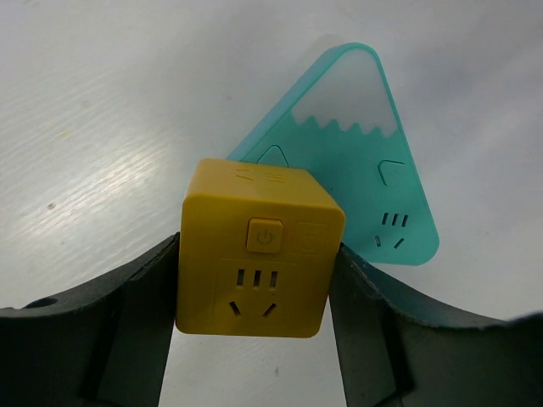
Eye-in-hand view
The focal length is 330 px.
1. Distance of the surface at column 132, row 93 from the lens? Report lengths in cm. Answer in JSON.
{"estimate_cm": 19.2}
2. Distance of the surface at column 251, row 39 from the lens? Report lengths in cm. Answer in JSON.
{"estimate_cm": 19.8}
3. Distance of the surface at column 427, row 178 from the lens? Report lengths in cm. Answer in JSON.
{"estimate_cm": 22.8}
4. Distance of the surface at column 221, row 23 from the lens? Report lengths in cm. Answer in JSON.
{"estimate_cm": 19.5}
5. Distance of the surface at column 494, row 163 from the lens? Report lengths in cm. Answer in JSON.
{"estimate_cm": 23.4}
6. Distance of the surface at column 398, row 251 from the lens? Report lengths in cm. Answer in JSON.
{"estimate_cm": 20.1}
